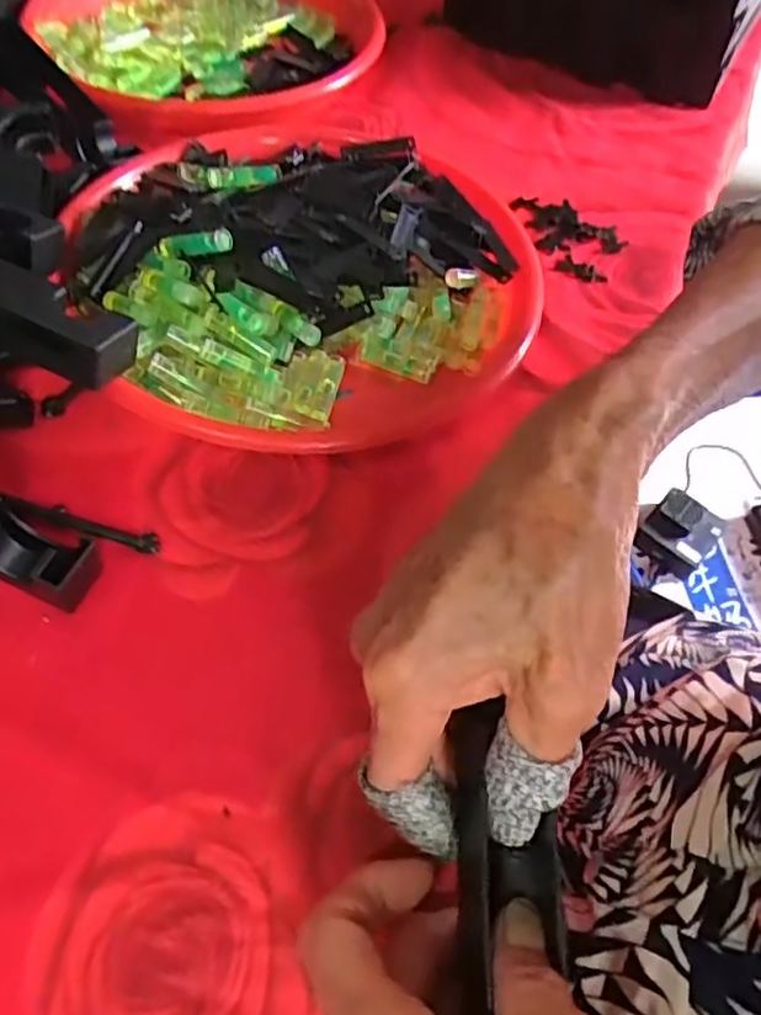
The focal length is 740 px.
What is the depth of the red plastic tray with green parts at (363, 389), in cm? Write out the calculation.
Opposite edges: (65, 235), (527, 238)
Actual size ≈ 24.2 cm
Size in pixels = √((527 − 65)² + (238 − 235)²) = 462 px
Distance from the camera = focal length × actual size ÷ size in pixels = 740 × 24.2 ÷ 462 = 38.8 cm
